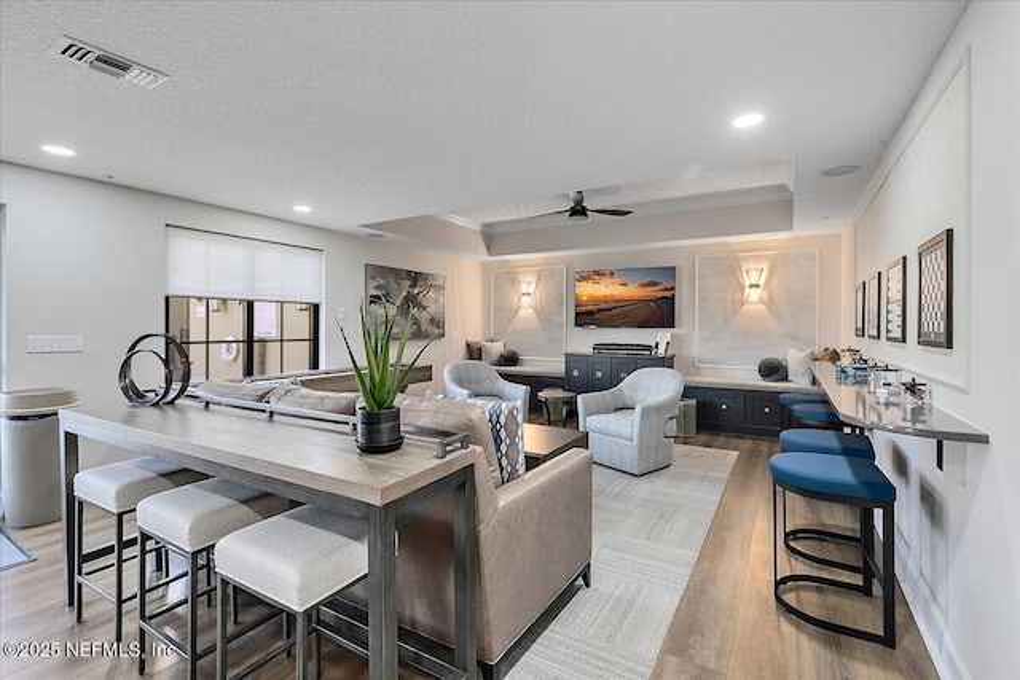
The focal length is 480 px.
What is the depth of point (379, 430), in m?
1.565
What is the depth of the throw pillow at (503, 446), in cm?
203.7
